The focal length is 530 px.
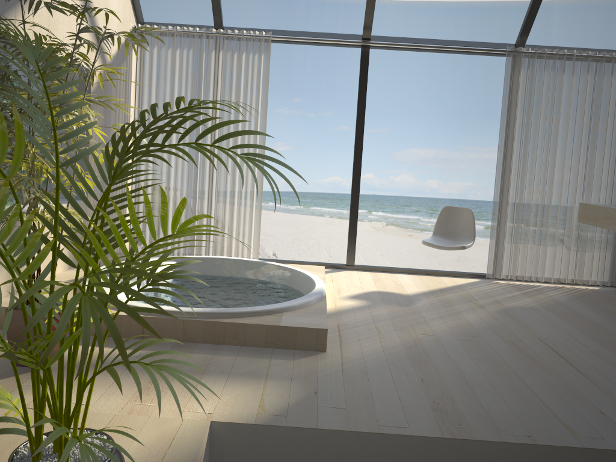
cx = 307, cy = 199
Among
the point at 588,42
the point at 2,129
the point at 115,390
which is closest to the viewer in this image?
the point at 2,129

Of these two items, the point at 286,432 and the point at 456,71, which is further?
the point at 456,71

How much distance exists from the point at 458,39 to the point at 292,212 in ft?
21.7

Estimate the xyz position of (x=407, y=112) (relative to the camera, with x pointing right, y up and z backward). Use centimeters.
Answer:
(279, 243, -1491)

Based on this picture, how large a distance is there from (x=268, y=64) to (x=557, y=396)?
3.45 metres

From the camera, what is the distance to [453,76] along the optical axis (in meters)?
14.6

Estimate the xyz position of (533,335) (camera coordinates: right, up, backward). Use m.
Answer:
(1.41, -0.85, -3.32)

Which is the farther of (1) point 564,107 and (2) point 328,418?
(1) point 564,107

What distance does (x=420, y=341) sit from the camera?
306cm

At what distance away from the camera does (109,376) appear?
2336 mm

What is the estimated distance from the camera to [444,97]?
14.7m

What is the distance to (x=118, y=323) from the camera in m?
2.81

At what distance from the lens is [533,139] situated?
187 inches

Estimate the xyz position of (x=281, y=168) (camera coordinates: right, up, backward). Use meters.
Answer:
(-0.74, 0.86, -15.05)

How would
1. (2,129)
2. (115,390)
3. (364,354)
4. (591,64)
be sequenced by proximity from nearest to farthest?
1. (2,129)
2. (115,390)
3. (364,354)
4. (591,64)

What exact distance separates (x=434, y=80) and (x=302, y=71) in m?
3.68

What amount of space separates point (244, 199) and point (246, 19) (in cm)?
1085

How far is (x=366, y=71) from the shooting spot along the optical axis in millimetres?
4839

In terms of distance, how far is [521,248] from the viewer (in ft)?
15.9

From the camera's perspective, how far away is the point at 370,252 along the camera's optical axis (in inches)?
602

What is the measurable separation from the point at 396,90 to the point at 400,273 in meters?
10.8

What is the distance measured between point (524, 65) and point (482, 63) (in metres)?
10.5

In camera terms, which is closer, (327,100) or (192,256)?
(192,256)
